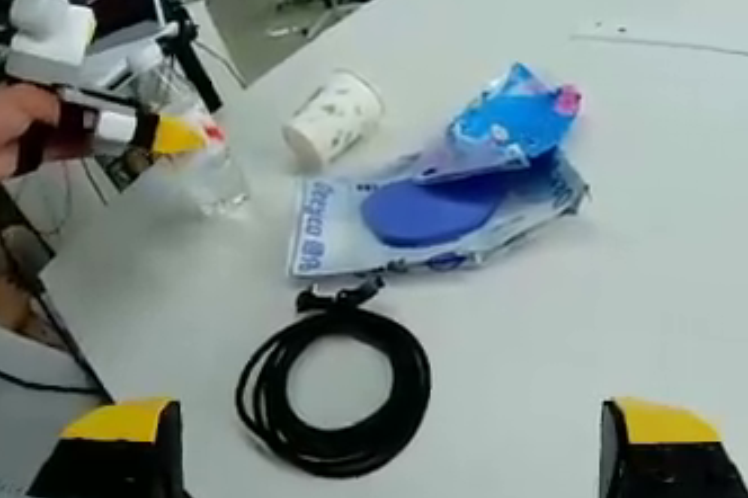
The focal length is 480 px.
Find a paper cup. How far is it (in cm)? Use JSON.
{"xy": [343, 111], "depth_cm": 42.1}
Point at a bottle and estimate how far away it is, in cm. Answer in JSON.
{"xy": [208, 172], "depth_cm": 39.5}
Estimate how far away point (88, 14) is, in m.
0.300
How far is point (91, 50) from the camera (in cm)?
71.9
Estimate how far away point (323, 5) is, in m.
3.489
